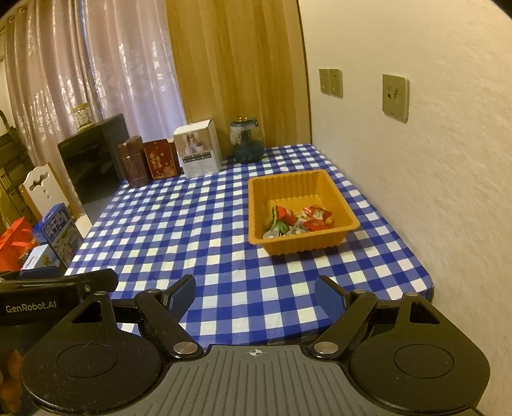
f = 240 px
Q: Order the orange tray at (320, 245) and the snacks at (296, 219) by distance to the camera: which is closest? Answer in JSON.
A: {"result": "orange tray"}
Q: 50 cm of clearance, enough for the orange tray at (320, 245)? Answer in JSON.
A: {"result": true}
